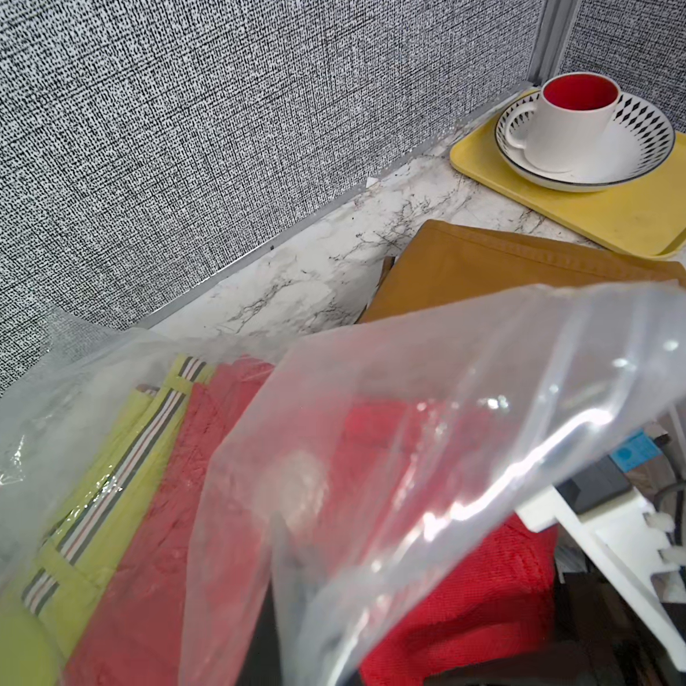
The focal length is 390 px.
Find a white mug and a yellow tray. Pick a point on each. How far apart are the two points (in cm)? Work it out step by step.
White mug: at (578, 101), depth ~ 49.0 cm
Yellow tray: at (644, 216), depth ~ 46.2 cm
Offset across the image ~ 15.8 cm
Depth offset = 49.0 - 46.2 = 2.8 cm
Distance = sqrt(offset across the image**2 + depth offset**2) = sqrt(15.8**2 + 2.8**2) = 16.0 cm
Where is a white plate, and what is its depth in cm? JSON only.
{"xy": [639, 137], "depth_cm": 50.3}
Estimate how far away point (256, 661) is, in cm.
6.2
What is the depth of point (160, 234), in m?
0.503
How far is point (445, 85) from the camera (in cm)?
60.0
